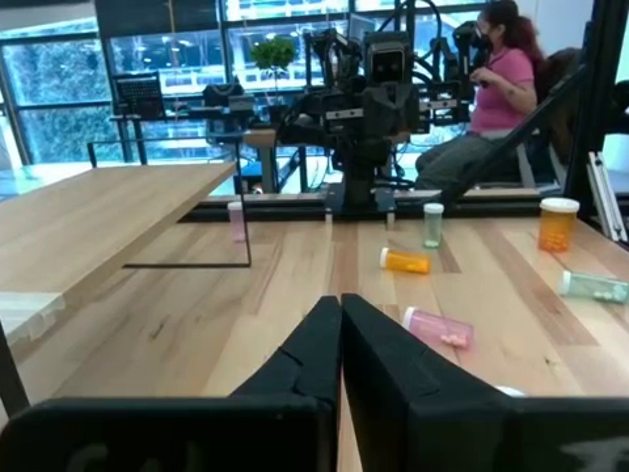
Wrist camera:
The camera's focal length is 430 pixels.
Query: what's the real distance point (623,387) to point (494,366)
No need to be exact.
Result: Looks like 9 cm.
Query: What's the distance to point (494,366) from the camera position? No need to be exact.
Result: 37 cm, roughly.
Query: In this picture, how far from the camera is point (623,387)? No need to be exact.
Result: Close to 35 cm.
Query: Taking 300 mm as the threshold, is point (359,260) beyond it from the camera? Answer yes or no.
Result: yes
